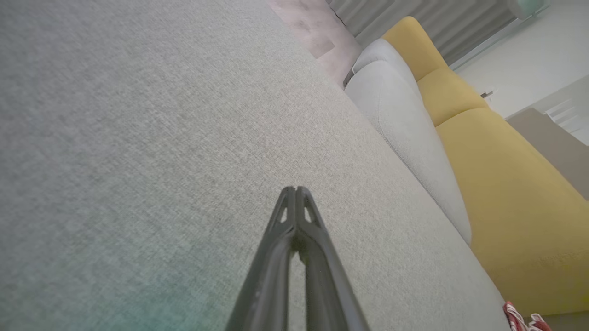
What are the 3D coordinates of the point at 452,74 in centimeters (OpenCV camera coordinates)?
(141.4, -90.9, 196.9)

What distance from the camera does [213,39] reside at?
18.5 cm

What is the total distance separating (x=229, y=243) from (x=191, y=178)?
40mm

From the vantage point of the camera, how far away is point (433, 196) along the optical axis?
0.628 meters

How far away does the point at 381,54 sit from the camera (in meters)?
1.528

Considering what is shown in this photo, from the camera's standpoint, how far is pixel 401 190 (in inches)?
11.84

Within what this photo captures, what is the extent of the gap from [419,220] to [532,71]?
7.756ft

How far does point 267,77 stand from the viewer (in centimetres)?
21.0

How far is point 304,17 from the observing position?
71.50 inches

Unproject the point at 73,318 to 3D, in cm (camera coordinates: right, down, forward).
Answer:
(-7.7, 5.0, 7.4)

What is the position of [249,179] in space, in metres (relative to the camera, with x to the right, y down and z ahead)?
(-0.028, 0.002, 0.142)

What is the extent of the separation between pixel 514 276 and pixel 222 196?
3.036ft

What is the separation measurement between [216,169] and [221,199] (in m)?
0.019

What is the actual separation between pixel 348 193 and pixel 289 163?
2.67 inches

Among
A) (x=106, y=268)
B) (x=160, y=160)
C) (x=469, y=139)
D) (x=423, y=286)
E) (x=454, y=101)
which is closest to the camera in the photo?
(x=106, y=268)

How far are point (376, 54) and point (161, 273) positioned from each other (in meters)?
1.853

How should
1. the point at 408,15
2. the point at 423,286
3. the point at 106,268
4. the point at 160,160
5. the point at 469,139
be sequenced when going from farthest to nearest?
1. the point at 408,15
2. the point at 469,139
3. the point at 423,286
4. the point at 160,160
5. the point at 106,268

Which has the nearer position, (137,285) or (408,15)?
(137,285)

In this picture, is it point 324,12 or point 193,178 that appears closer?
point 193,178

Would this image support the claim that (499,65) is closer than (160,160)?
No

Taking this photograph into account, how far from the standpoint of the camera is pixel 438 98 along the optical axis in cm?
174.5

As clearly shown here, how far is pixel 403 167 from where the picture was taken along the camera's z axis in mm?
383

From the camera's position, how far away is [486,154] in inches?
39.91
